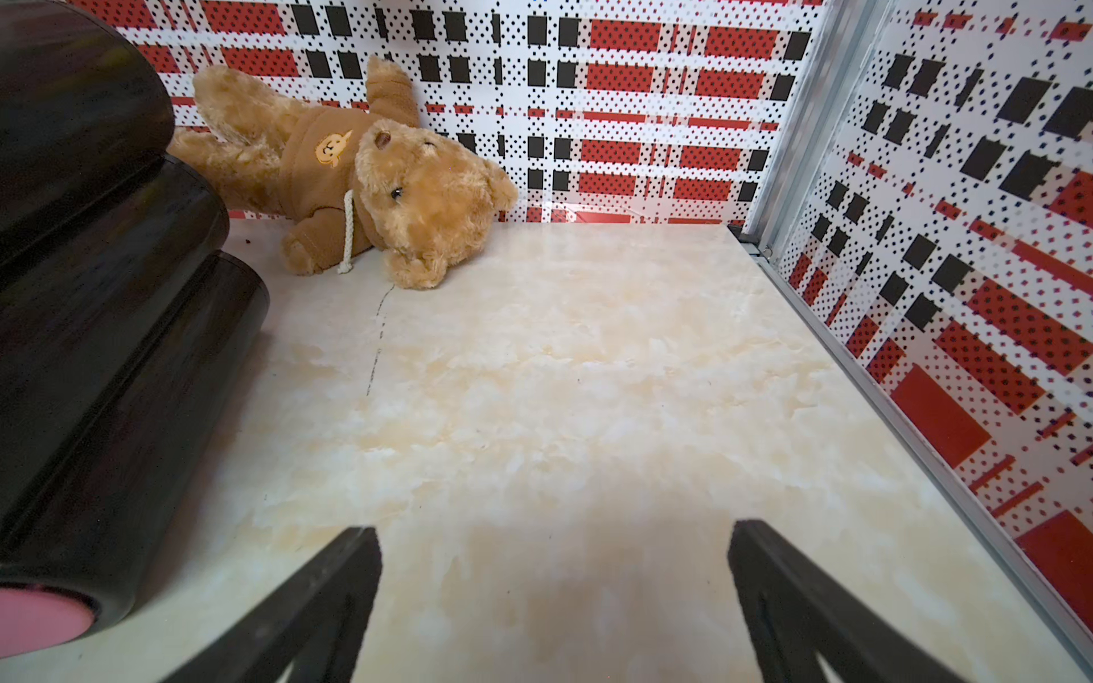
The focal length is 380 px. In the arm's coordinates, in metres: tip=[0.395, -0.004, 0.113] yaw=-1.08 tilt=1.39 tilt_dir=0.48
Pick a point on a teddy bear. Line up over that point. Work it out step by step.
Teddy bear: at (356, 172)
Spot straight below the gripper: (544, 680)
Offset right in the image: about -0.166 m
Offset up in the image: about 0.289 m
Image right, in the arm's axes = (cos(yaw), sin(yaw)) = (cos(-1.08), sin(-1.08)) = (0.471, -0.882)
Image up, in the arm's axes = (-sin(yaw), cos(yaw)) = (0.882, 0.471)
Move = offset right * image right + offset up * image up = -0.166 * (0.471, -0.882) + 0.289 * (0.882, 0.471) = (0.177, 0.283) m
New position = tip + move = (0.395, -0.004) + (0.177, 0.283) = (0.572, 0.279) m
Distance to move = sqrt(0.177^2 + 0.283^2) = 0.334 m
Lined up before moving (within 0.02 m)? 0.334 >= 0.02, so no
